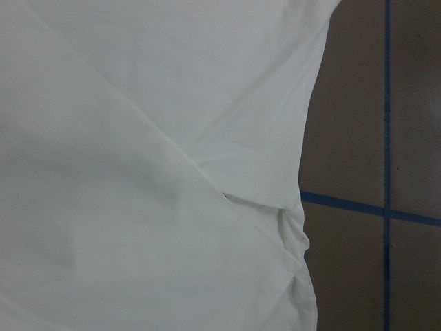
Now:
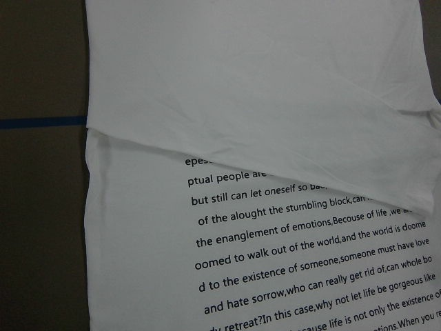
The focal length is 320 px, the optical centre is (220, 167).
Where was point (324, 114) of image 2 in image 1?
[53, 165]
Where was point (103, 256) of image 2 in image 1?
out of view
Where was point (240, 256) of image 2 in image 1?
out of view
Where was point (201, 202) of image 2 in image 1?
out of view
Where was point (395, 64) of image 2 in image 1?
[250, 115]
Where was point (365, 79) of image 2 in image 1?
[183, 123]
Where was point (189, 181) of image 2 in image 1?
out of view
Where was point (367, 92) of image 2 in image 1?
[176, 148]
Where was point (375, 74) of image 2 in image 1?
[206, 119]
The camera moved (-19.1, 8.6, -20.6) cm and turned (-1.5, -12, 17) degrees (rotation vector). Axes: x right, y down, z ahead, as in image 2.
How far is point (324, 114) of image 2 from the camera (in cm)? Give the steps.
In image 1: (53, 165)
Lens distortion: small
Corrected for the turn = (53, 165) rotated by (1.5, 12, -17) degrees = (135, 193)
Parallax in x = 135 - 324 = -189 px
Pixels from centre = 135 - 220 = -85 px
Depth = (focal length * move right - pixels from centre * move ahead) / parallax = (320 * (-19.1) - (-85) * (-20.6)) / (-189) = (-6112 - 1751) / (-189) = -7863 / (-189) = 41.6 cm
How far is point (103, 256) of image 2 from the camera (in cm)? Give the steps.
In image 1: out of view, so can't triangulate
Estimated depth ≈ 30.6 cm
